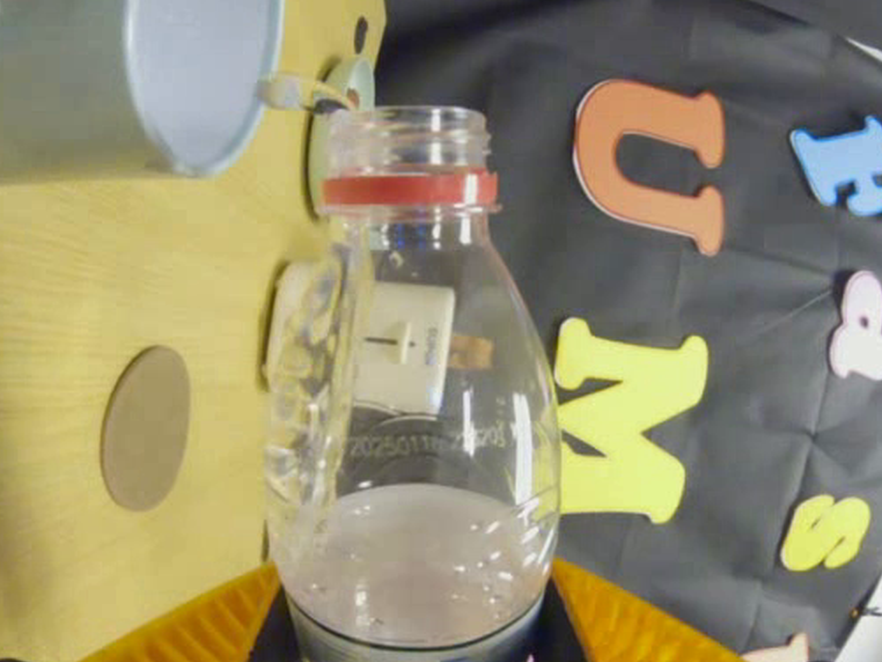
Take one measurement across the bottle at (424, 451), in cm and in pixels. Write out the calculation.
Actual size ≈ 5.5 cm
Endpoints: (266, 451), (558, 451)
Apparent size = 558 - 266 = 292 px
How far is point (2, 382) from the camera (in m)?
0.19
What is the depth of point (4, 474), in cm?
19.4
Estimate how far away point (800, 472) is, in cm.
91.5
